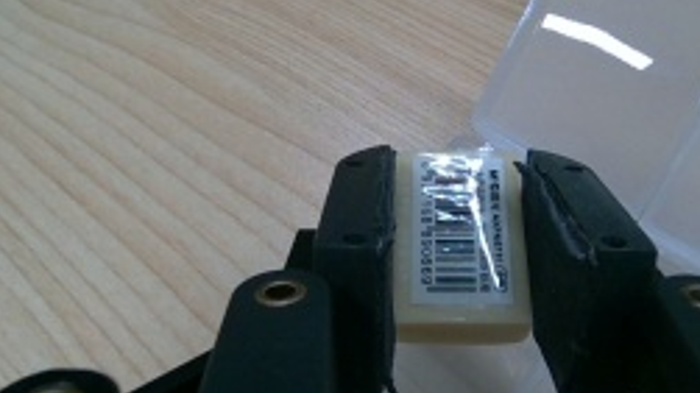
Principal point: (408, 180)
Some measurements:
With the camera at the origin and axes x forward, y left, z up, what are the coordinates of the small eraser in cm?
(9.5, -0.8, -1.3)
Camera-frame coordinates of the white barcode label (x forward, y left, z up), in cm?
(9.9, -0.9, -0.8)
